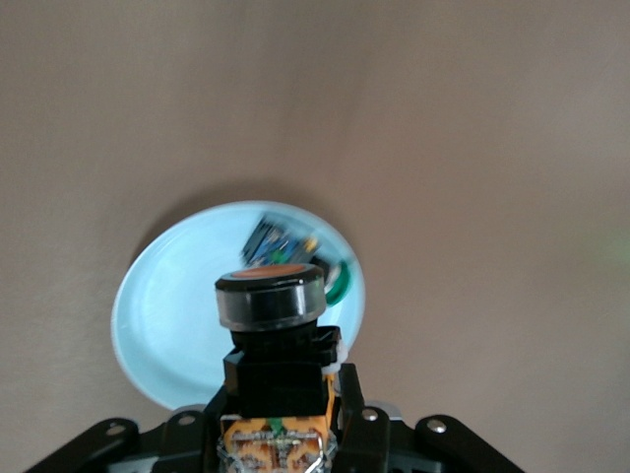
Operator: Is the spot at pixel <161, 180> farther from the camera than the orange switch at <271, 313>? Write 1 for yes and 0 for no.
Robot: 1
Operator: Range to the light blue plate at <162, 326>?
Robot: Estimated at 0.289 m.
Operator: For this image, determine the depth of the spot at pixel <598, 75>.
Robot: That's 0.326 m.
